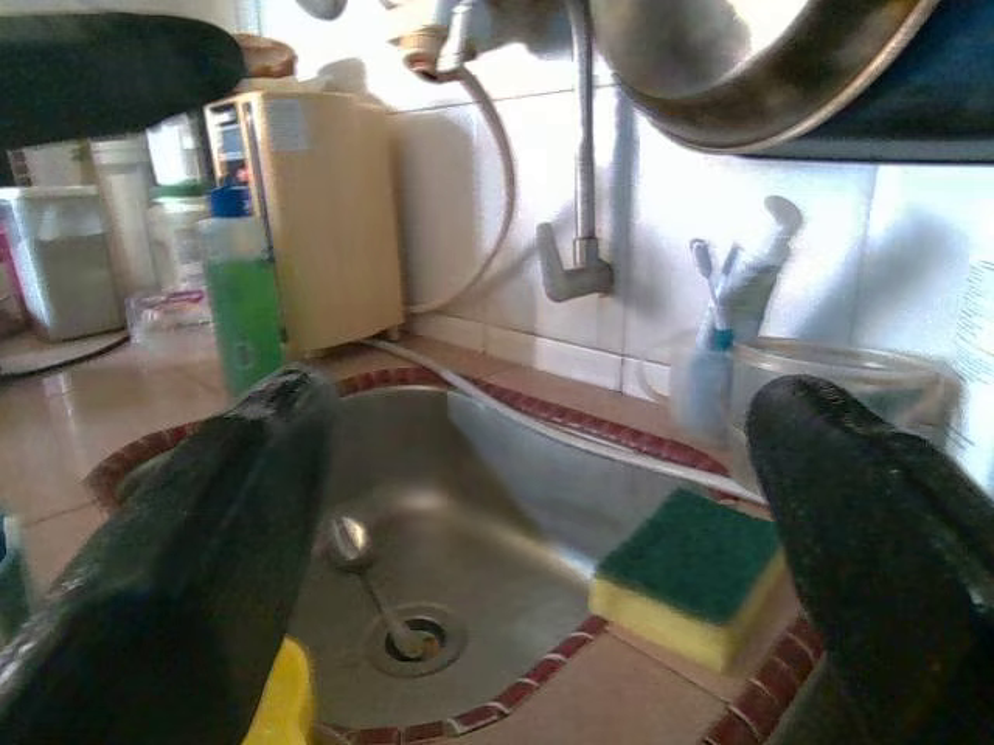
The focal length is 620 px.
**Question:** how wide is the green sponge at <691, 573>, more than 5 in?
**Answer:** no

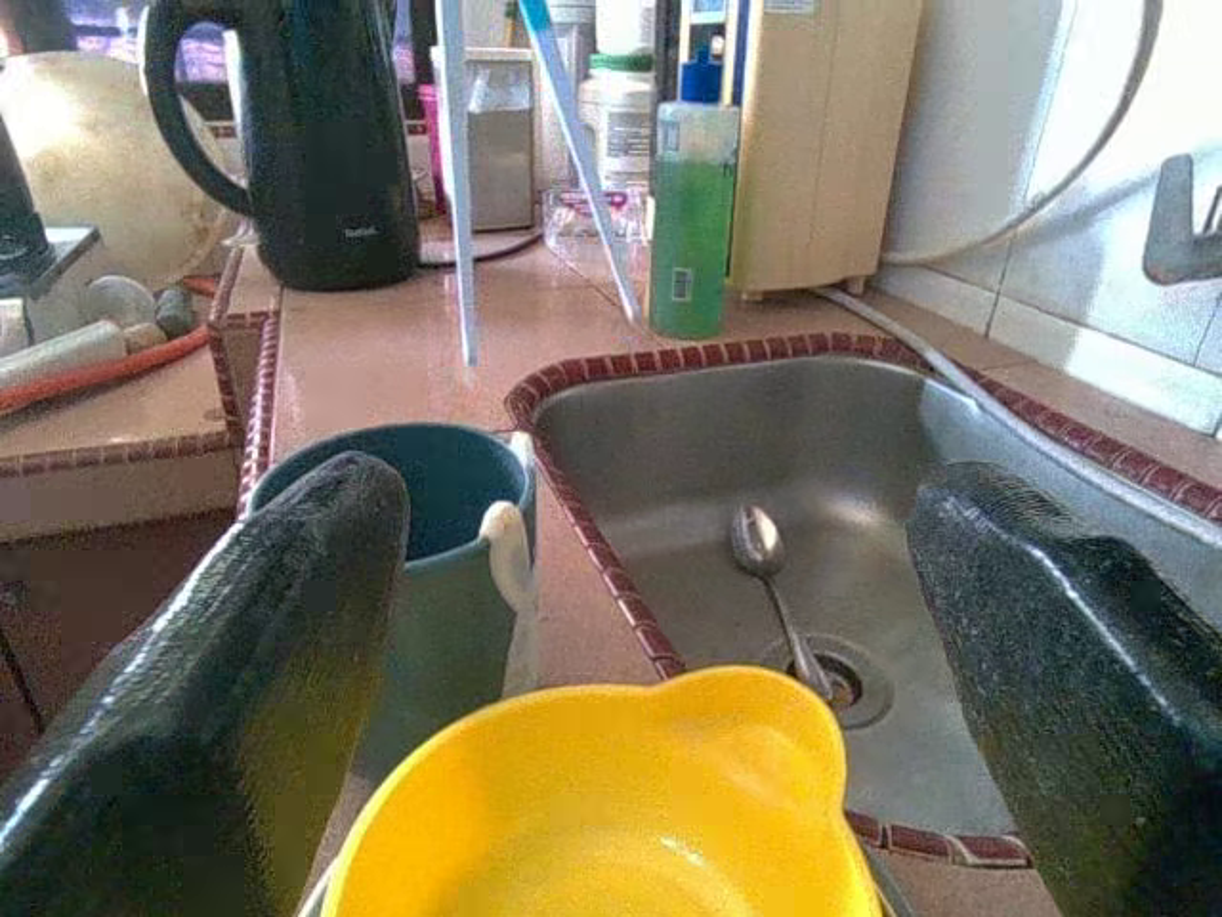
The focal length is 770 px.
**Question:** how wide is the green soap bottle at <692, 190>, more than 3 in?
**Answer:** no

